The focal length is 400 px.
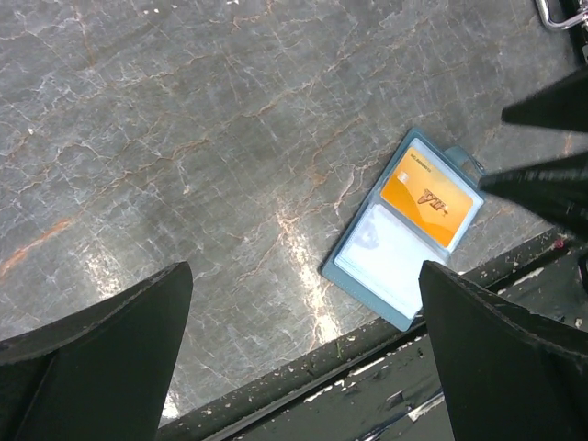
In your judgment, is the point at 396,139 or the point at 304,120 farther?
the point at 396,139

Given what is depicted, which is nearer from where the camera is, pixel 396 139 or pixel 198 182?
pixel 198 182

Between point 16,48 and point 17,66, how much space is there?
12 mm

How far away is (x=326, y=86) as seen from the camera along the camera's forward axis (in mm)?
334

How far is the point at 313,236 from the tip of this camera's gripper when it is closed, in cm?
18.5

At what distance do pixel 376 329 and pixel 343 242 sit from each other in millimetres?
90

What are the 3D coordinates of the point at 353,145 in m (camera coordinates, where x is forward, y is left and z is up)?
(0.343, -0.051, 0.065)

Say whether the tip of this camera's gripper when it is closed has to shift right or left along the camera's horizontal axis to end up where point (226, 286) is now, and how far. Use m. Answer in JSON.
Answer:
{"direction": "left", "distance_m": 0.056}

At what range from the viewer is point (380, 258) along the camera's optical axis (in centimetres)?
34.2

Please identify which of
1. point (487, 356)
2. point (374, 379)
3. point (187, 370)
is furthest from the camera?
point (374, 379)

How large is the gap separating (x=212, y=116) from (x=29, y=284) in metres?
0.172

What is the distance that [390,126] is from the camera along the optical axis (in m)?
0.354

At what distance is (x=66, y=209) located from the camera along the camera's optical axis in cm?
27.8

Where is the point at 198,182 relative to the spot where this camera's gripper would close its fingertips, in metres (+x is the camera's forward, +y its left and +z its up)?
(0.155, 0.076, 0.048)

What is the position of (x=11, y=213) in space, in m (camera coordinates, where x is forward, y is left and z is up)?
(0.268, 0.186, 0.005)

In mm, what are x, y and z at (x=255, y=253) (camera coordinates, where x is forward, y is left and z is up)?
(319, 30, -26)

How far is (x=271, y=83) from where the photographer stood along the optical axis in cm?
32.0

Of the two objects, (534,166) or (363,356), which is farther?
(363,356)

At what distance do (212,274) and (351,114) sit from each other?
0.580 ft

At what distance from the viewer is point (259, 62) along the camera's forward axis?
0.316 m

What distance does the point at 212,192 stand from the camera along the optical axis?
0.308 m

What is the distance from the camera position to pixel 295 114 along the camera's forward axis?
1.071 feet

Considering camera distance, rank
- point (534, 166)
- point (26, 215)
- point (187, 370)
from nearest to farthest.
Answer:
point (534, 166)
point (26, 215)
point (187, 370)

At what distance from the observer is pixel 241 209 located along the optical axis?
12.38 inches

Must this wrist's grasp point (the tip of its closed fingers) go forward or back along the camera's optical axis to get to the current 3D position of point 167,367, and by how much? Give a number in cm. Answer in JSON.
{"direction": "back", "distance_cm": 2.4}

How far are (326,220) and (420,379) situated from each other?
178mm

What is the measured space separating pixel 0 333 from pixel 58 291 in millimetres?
42
